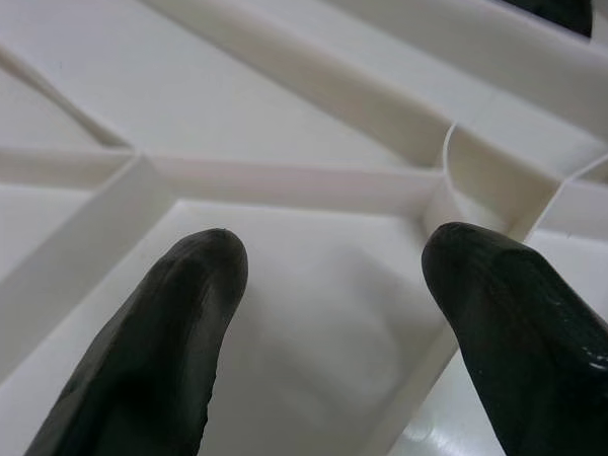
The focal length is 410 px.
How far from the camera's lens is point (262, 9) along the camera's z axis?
20.4 cm

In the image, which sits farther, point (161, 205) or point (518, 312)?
point (161, 205)

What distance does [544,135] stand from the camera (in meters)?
0.169

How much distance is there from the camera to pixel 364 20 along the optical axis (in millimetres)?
202

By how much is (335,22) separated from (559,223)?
5.42 inches

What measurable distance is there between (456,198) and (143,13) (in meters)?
0.179

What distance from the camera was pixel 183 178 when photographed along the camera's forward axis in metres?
0.148

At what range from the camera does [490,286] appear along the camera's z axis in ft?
0.234

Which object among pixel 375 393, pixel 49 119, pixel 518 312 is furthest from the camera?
pixel 49 119

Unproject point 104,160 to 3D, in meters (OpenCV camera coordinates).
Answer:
(-0.070, -0.024, 0.144)

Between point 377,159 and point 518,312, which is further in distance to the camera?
point 377,159

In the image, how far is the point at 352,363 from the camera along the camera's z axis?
123 mm

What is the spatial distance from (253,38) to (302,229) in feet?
0.322

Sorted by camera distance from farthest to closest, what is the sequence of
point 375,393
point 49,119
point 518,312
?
point 49,119 → point 375,393 → point 518,312

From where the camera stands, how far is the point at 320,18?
7.94 inches

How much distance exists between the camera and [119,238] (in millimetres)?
141

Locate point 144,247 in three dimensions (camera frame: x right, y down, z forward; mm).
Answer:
(-56, 7, 145)

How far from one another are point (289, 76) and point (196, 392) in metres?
0.150

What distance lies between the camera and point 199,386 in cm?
6.9

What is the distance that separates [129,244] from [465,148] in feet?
0.413

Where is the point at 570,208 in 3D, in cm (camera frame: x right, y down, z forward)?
(8.6, -0.6, 13.3)

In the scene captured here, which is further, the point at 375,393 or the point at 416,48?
the point at 416,48
